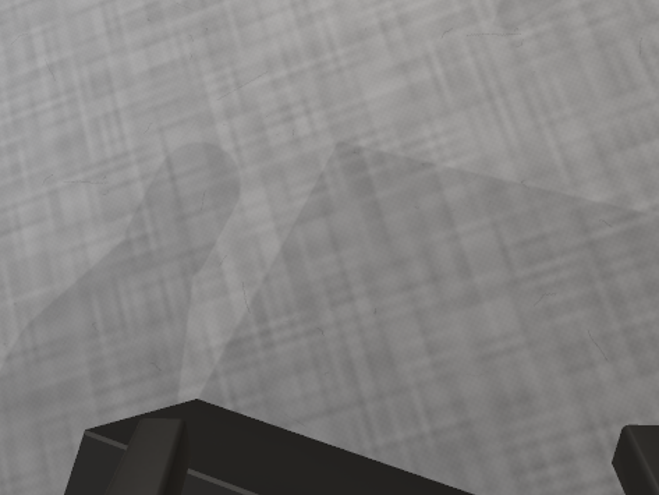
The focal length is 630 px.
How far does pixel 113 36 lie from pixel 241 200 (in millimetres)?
87

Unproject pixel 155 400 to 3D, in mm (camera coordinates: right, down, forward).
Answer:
(-61, 53, 224)

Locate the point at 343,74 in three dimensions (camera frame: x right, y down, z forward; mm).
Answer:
(5, -62, 225)

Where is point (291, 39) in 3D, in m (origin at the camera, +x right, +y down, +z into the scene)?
(-0.014, -0.077, 0.231)

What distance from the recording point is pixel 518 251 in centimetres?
20.5

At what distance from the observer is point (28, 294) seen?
0.786 feet

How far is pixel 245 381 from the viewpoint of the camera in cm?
21.9

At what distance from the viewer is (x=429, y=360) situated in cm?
20.7

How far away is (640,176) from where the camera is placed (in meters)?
0.200

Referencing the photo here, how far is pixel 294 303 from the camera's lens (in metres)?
0.218

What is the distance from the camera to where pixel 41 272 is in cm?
24.0

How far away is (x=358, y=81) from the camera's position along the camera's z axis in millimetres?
223

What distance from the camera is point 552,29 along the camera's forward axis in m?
0.211

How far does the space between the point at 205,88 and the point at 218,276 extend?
71 millimetres
